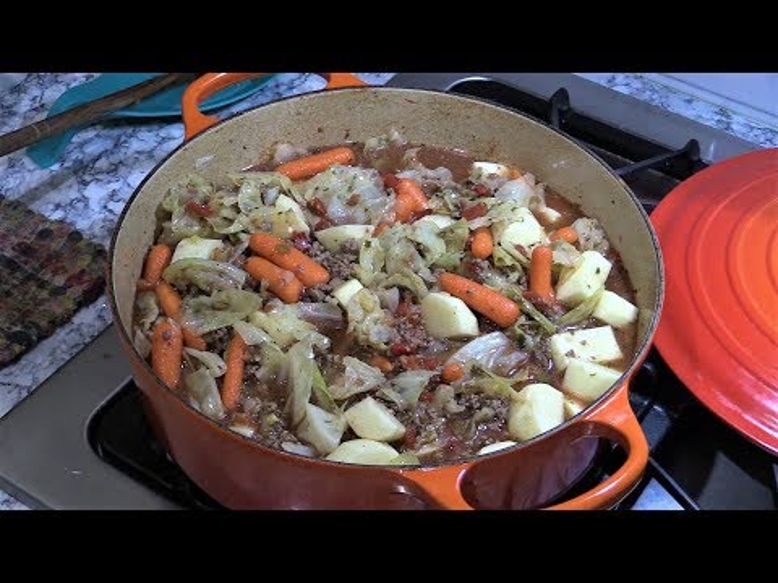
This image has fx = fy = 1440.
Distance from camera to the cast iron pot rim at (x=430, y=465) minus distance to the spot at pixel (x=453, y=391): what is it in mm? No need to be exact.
-102 mm
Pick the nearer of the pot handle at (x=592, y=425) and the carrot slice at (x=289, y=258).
the pot handle
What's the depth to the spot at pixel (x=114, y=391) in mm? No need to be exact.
754 mm
